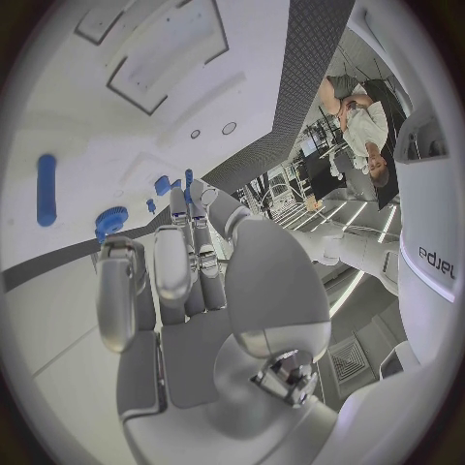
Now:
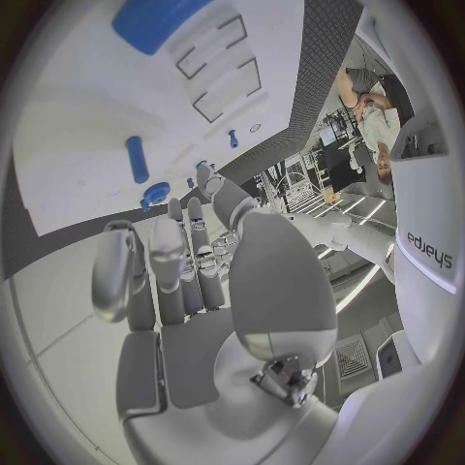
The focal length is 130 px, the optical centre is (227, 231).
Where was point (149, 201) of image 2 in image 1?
[103, 230]
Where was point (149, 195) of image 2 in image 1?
[102, 223]
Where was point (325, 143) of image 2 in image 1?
[306, 154]
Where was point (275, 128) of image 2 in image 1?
[255, 131]
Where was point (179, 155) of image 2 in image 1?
[126, 171]
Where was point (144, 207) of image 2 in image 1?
[99, 238]
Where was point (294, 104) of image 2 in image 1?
[279, 97]
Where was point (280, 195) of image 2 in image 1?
[264, 208]
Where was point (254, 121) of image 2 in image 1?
[225, 119]
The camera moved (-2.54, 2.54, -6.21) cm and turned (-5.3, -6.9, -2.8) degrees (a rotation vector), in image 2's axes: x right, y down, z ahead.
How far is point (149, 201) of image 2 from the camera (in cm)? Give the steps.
Same point in image 1: (103, 230)
Lens distortion: too large to triangulate
Estimated depth ≈ 25.1 cm
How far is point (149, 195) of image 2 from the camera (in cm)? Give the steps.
Same point in image 1: (102, 223)
Lens distortion: too large to triangulate
Estimated depth ≈ 24.0 cm
